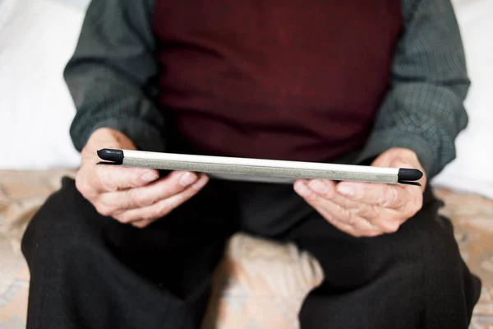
How long is the silver tablet at [258, 169] at its longest point in millimetres? Answer in JSON.
=> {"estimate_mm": 250}
i need the depth for the silver tablet at [258, 169]
Measure in millimetres. Answer in JSON.
=> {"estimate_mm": 530}
